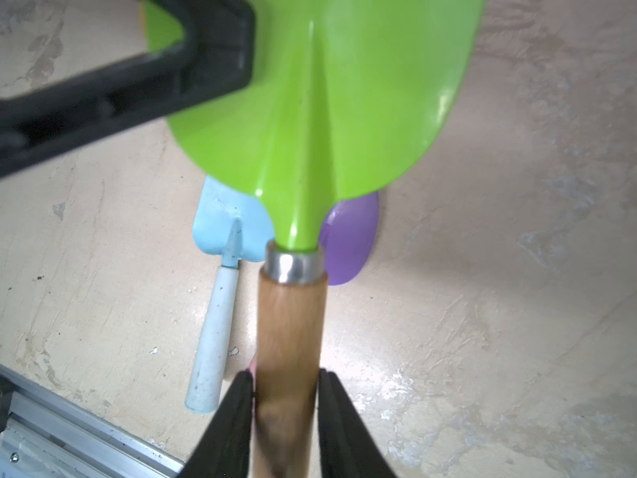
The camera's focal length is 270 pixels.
Prompt: If the two were slid sideways, each keeping its distance from the camera, until they overlapped in the picture, which of the blue shovel or the wooden handle would be on top?
Response: the wooden handle

Prompt: Moving straight from the camera at a steady speed, which of the blue shovel or the wooden handle would be reached sooner?
Response: the wooden handle

Prompt: Scanning the photo bottom row first and moving up, which gets encountered earlier, the wooden handle or the blue shovel?
Response: the wooden handle

Prompt: If the gripper needs to reach the blue shovel, does it go left or right from the camera's viewpoint?
Response: left

